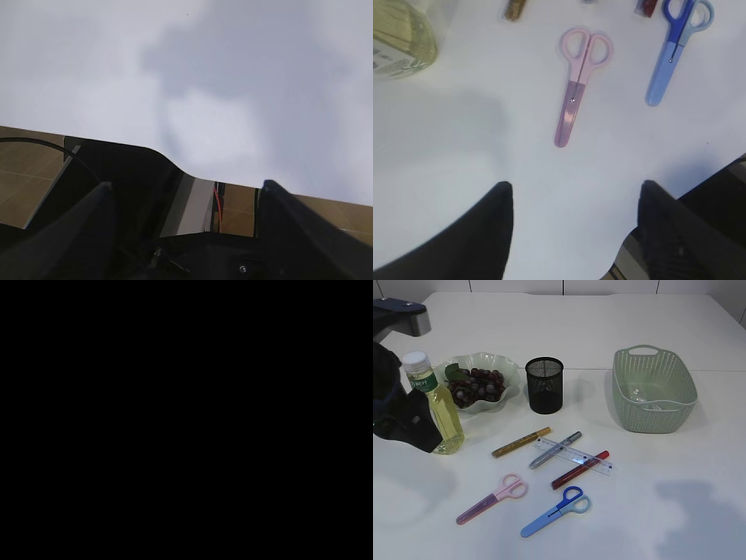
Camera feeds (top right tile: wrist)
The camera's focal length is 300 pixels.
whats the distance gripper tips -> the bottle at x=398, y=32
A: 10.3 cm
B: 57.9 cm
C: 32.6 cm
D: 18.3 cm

D

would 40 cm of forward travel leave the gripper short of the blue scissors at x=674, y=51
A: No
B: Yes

A

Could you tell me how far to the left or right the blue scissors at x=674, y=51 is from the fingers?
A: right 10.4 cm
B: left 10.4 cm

A

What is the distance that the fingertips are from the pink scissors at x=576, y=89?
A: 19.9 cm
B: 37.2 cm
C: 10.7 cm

A

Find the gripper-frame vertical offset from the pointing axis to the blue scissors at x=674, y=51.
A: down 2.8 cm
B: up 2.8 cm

B

